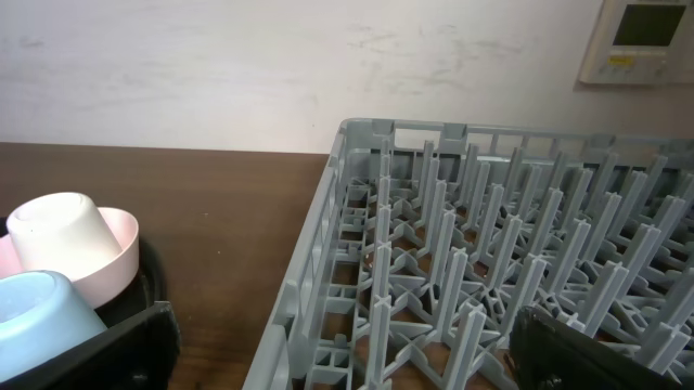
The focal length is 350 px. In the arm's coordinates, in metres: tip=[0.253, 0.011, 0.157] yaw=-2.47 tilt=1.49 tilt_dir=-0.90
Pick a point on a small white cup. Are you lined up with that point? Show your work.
Small white cup: at (63, 238)
Spot straight below the gripper: below the picture
Offset right in the picture ≈ -0.223 m
Offset up in the picture ≈ 0.157 m
Picture right, in the arm's axes = (cos(yaw), sin(yaw)) = (cos(-2.47), sin(-2.47)) = (-0.783, -0.622)
Picture up, in the arm's axes = (-sin(yaw), cos(yaw)) = (0.622, -0.783)
Move = offset right × picture right + offset up × picture up = -0.223 × (-0.783, -0.622) + 0.157 × (0.622, -0.783) = (0.272, 0.016) m
Target = tip + move = (0.253, 0.011) + (0.272, 0.016) = (0.525, 0.027) m
Distance to move = √(0.272² + 0.016²) = 0.272 m
Lined up (within 0.02 m)? 0.272 ≥ 0.02, so no
